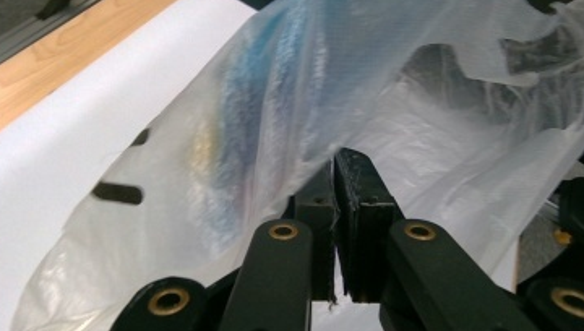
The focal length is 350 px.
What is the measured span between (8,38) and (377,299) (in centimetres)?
146.8

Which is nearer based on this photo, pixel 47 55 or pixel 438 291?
pixel 438 291

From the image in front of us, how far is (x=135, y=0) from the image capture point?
45.4 centimetres

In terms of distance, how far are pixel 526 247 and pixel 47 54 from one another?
1.475 meters

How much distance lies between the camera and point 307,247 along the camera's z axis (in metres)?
0.070

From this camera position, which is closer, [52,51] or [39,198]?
[39,198]

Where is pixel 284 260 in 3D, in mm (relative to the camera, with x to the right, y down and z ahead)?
(-1, 18, 66)

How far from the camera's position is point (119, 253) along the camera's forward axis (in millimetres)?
278

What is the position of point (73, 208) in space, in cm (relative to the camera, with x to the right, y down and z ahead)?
(-18.2, 3.6, 29.2)

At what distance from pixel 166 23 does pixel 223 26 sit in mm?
67

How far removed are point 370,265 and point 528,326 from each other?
0.038 m

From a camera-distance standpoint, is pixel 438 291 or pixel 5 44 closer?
pixel 438 291

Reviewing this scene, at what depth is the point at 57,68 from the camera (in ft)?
1.233

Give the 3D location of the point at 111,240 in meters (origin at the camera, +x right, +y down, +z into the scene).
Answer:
(-0.145, 0.061, 0.281)

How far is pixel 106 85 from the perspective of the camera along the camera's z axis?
1.177 feet

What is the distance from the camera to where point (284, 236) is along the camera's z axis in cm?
7.7

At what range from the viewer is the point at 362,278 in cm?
8.5

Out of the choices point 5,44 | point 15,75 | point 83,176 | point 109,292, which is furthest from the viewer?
point 5,44

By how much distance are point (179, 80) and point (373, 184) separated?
34.3cm

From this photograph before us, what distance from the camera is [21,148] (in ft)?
1.002

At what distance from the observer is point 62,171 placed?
305mm

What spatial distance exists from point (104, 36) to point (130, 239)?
0.263 metres

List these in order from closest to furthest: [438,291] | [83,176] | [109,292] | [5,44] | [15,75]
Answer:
[438,291] < [109,292] < [83,176] < [15,75] < [5,44]
